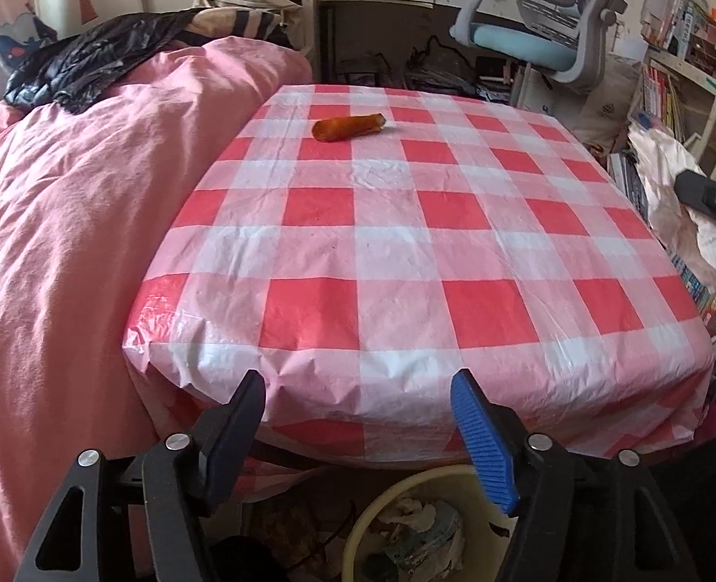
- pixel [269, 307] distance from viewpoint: 19cm.
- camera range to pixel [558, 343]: 19cm.
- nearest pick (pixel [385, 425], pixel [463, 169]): Pixel [385, 425].
